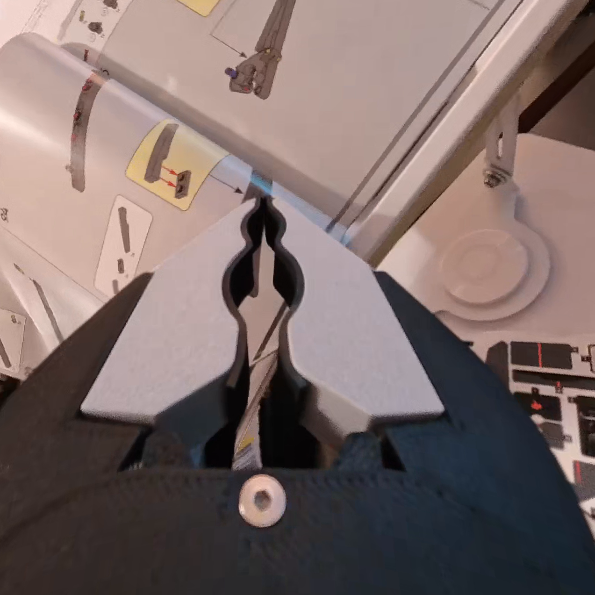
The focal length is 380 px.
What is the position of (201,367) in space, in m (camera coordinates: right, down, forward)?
(-0.019, 0.012, 0.073)

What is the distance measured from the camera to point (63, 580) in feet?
0.151

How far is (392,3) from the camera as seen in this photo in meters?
0.155

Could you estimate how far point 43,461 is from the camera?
0.058m

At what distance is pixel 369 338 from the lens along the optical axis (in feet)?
0.266

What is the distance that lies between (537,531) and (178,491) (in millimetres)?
48

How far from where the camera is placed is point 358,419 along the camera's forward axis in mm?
69

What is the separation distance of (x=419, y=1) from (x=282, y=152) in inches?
3.53

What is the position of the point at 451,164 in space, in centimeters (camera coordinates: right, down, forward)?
(6.6, -6.0, 16.3)

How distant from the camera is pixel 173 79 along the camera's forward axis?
166 mm

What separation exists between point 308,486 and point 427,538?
1.5 centimetres

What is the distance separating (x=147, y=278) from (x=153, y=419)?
0.124 feet

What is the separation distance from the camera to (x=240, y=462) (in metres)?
0.278

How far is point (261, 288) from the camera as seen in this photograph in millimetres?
157

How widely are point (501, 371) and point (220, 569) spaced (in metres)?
0.271

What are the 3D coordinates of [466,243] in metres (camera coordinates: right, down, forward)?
(0.135, -0.048, 0.316)

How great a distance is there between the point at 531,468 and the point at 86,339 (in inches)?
3.15

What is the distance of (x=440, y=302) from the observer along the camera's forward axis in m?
0.317
